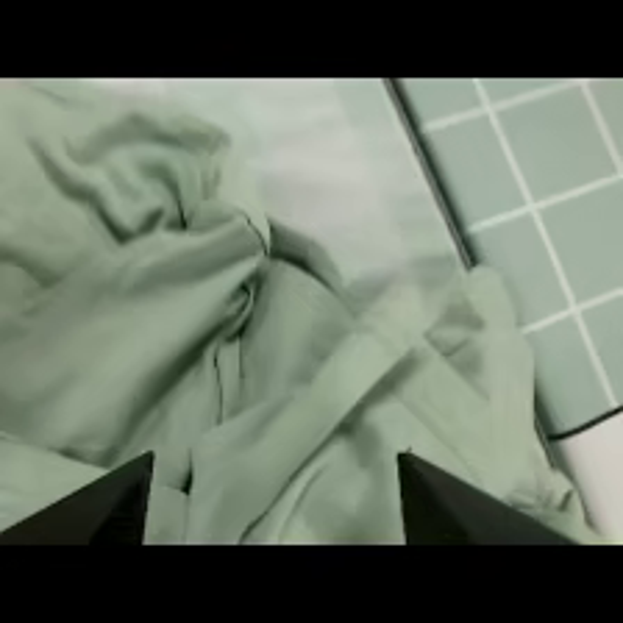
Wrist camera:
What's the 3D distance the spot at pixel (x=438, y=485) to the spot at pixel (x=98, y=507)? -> Roughly 8.6 cm.
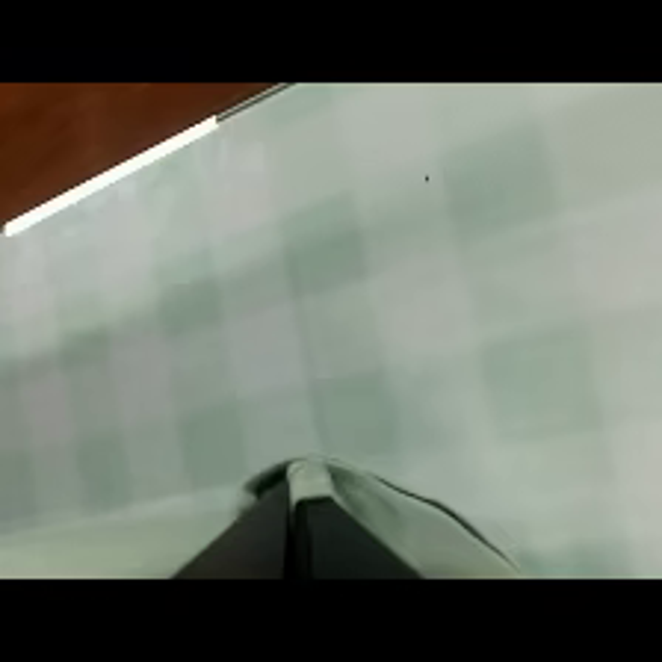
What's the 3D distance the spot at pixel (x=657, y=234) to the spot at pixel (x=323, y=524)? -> Roughly 16.3 cm.
